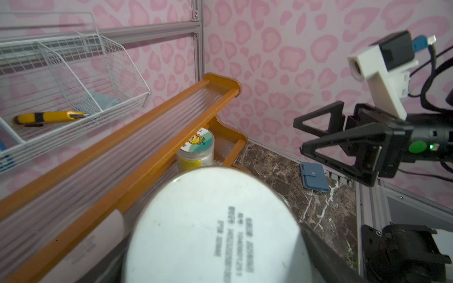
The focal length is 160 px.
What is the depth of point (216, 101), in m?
0.333
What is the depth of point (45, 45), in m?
0.290
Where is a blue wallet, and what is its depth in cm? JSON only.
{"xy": [312, 170], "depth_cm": 57.8}
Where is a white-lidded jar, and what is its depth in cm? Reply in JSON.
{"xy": [195, 152], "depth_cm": 29.8}
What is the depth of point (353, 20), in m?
0.426
